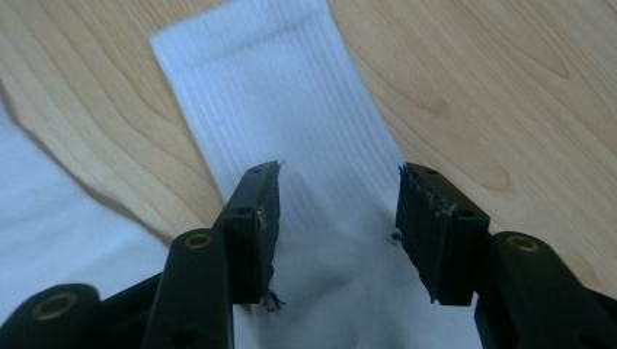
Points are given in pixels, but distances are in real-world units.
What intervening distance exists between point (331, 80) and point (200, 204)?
7.3 cm

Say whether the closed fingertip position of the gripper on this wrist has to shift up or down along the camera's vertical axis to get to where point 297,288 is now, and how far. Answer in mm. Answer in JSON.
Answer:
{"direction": "down", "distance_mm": 32}

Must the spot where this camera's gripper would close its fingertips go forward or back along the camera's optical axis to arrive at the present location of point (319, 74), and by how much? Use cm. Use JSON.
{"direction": "forward", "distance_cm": 2.2}

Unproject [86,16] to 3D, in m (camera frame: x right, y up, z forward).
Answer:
(-0.091, 0.065, 0.129)

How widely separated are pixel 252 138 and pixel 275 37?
0.154ft

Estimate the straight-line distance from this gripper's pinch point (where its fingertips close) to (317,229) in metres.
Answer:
0.01

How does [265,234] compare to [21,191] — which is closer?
[265,234]

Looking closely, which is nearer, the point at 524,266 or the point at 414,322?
the point at 524,266

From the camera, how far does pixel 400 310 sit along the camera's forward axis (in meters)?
0.12

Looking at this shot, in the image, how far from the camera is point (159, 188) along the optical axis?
118mm

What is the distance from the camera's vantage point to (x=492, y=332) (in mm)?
63

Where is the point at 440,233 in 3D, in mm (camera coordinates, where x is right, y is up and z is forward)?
(31, -14, 75)

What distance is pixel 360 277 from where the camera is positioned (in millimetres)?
100

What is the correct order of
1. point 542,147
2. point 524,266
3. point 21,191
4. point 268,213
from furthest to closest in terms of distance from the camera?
point 542,147
point 21,191
point 268,213
point 524,266

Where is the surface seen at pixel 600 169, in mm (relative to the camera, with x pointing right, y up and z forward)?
(130, 2, 140)

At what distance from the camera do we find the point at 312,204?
0.395 ft

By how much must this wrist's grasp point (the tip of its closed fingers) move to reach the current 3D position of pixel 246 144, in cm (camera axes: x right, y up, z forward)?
(-3.3, 1.8, 1.3)

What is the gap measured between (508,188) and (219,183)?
0.12 meters

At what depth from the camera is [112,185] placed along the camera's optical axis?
11.7cm

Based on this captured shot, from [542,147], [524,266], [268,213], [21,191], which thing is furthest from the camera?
[542,147]

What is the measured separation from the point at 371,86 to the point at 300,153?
43 mm

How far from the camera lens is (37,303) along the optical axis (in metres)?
0.05

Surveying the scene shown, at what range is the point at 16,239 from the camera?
0.11m

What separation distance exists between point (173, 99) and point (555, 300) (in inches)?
5.12

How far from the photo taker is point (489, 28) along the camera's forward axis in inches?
5.87

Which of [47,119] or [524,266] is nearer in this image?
[524,266]
